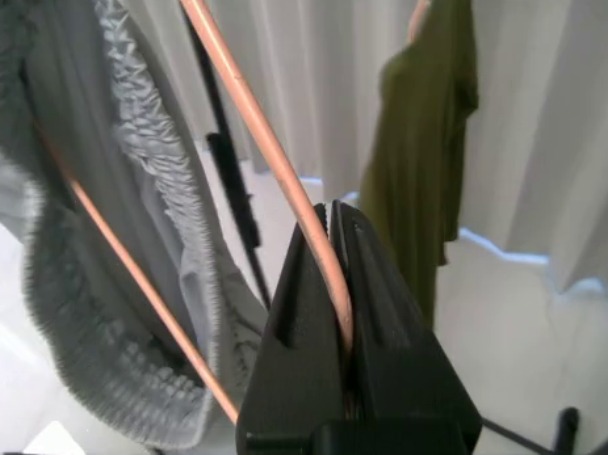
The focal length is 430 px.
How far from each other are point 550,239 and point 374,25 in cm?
81.4

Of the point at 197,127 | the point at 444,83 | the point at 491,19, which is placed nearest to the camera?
the point at 444,83

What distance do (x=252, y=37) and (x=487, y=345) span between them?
1.251 metres

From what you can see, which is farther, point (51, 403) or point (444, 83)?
point (51, 403)

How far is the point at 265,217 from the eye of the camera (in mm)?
1706

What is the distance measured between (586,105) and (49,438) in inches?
64.24

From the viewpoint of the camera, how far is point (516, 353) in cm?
119.1

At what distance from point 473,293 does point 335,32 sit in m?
0.909

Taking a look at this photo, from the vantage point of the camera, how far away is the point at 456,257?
4.756 feet

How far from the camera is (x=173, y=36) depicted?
5.317 feet

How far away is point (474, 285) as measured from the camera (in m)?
1.374

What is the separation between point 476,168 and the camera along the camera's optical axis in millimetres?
1303

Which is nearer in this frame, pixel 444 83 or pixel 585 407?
pixel 444 83

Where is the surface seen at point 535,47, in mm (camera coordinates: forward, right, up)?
(975, 530, 414)

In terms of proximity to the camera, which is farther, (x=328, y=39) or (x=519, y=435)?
(x=328, y=39)

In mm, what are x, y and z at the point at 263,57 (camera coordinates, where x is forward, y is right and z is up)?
(1501, -148, 610)

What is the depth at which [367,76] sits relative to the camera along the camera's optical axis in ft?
4.279

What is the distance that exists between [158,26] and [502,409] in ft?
5.725

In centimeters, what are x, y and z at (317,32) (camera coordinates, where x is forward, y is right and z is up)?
(124.4, 3.6, 57.9)

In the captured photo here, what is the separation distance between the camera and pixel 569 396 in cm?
109.1

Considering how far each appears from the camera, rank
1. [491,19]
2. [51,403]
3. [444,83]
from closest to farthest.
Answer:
[444,83], [491,19], [51,403]

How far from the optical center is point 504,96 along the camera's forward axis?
43.51 inches

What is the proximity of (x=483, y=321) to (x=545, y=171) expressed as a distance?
46.9 cm
